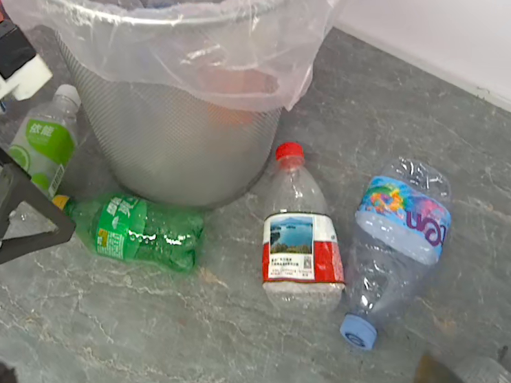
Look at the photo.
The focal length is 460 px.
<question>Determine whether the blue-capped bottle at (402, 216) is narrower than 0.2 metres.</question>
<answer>Yep.</answer>
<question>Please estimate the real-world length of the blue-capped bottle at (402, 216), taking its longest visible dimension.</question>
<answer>0.196 metres.</answer>
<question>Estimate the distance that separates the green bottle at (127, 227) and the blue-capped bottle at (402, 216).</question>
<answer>0.276 metres.</answer>
